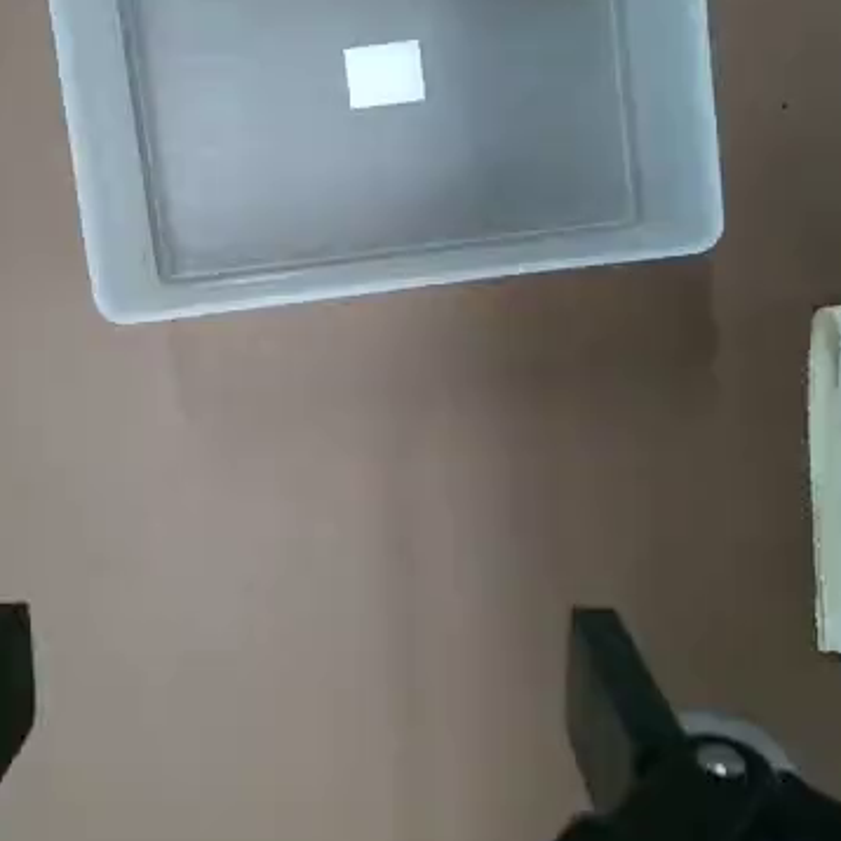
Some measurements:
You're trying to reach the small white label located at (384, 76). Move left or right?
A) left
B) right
B

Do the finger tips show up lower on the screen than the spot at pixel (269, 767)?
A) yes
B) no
B

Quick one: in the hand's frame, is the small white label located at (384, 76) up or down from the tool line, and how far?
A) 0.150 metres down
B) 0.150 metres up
B

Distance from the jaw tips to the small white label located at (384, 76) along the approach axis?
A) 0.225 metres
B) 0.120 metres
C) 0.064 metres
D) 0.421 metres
D

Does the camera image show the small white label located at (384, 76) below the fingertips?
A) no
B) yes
A

